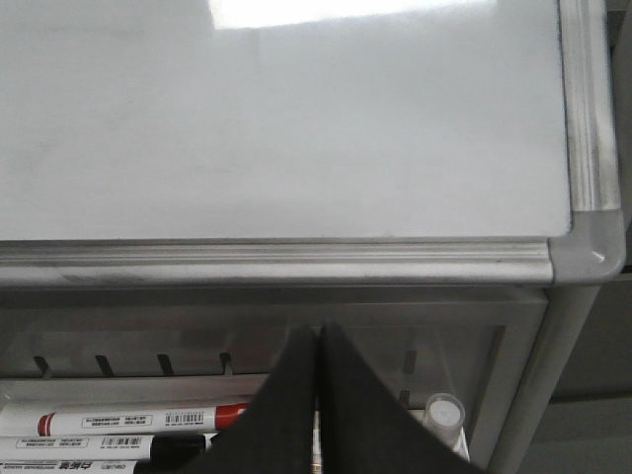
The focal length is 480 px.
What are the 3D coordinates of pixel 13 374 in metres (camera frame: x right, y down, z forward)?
(-0.203, 0.098, 0.322)

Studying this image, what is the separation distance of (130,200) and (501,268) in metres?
0.161

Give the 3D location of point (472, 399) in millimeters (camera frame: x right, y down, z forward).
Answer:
(106, 120, 337)

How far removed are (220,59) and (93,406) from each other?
0.239 meters

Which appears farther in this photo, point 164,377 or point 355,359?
point 164,377

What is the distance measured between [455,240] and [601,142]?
7.5 cm

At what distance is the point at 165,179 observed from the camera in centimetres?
21.1

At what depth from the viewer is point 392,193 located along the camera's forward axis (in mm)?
209

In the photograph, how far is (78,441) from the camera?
29.7 cm

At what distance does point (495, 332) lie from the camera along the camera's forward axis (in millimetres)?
278

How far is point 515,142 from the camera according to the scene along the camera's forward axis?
0.689ft

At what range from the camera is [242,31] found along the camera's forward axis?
0.216 meters

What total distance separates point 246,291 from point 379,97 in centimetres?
10.4

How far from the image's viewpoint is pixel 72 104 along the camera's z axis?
214mm

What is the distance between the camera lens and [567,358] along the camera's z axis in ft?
0.909

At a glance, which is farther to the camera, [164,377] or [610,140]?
[164,377]
